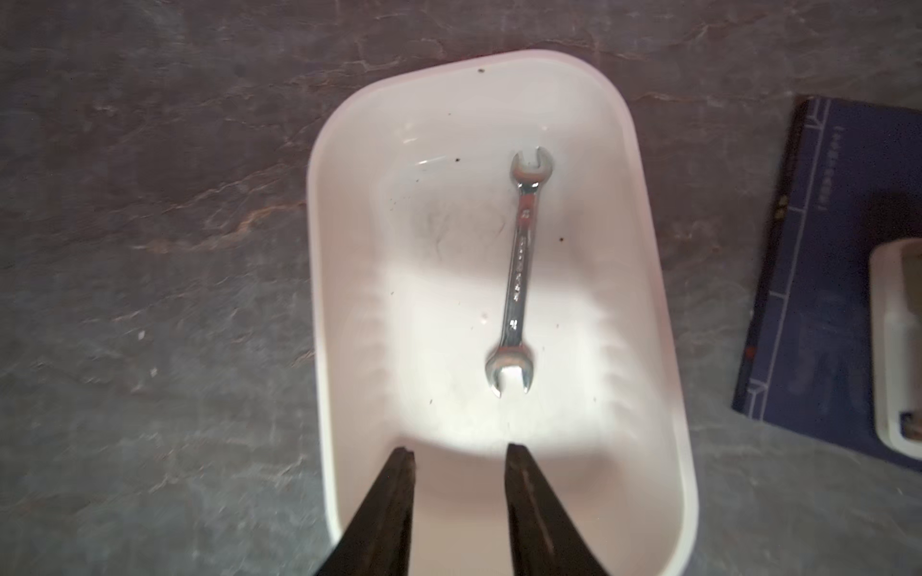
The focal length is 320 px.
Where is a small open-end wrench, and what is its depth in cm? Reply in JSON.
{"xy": [510, 356], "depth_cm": 20.6}
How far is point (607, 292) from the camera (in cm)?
20.6
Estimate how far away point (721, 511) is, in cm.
19.0
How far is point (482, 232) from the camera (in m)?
0.222
